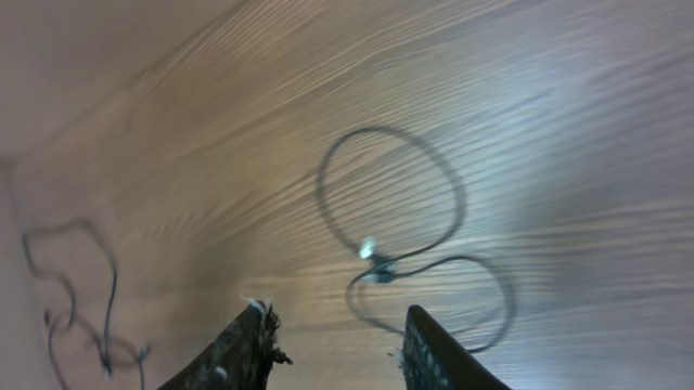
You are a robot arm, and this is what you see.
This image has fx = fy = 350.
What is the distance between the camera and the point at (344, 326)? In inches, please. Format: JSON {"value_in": 17.3}
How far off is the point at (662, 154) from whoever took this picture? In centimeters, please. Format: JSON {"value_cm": 28.6}
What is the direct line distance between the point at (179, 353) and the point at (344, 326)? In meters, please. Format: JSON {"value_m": 0.337}
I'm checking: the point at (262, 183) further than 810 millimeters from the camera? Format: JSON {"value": false}
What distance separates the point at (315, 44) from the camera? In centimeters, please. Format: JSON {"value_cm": 43.3}
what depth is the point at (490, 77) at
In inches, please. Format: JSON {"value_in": 13.5}
